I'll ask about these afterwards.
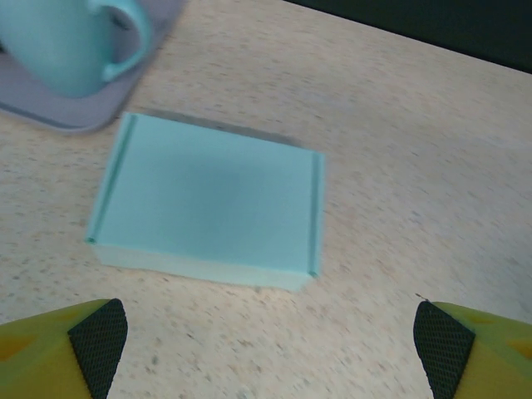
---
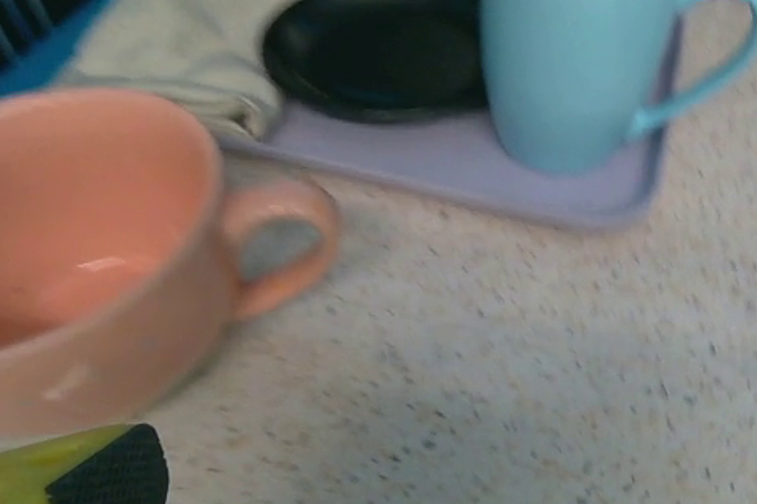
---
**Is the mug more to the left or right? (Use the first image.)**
Left

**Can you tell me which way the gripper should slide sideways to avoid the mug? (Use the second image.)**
Left

